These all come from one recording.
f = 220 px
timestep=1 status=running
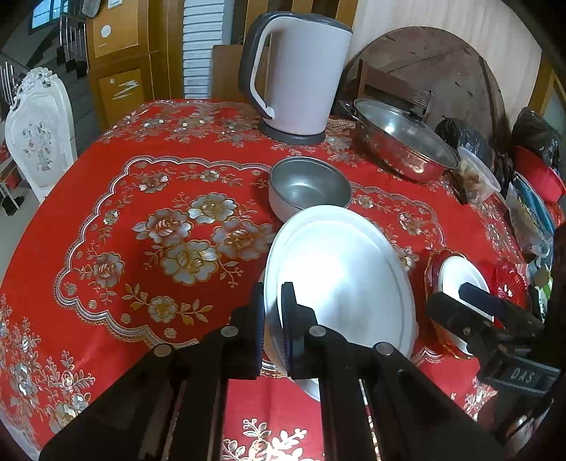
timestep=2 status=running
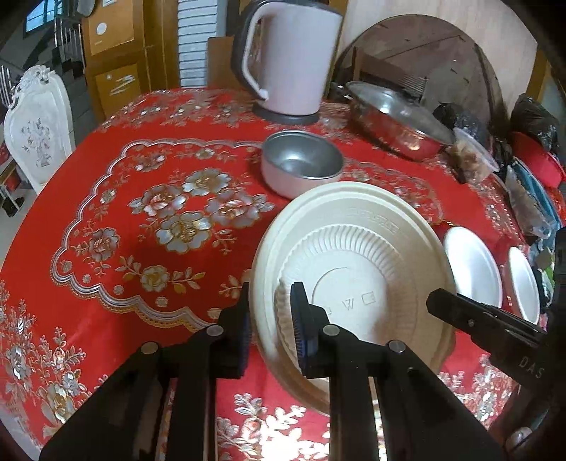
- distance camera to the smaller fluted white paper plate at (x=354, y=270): 15.3 cm
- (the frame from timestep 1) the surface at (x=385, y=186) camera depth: 34.8 cm
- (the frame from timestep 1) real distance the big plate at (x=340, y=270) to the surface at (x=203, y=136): 34.0 cm
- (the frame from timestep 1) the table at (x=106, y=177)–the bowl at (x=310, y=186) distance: 33.4 cm
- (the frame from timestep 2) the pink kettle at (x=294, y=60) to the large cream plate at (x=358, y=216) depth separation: 13.0 cm
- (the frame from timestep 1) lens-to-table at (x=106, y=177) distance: 28.3 cm
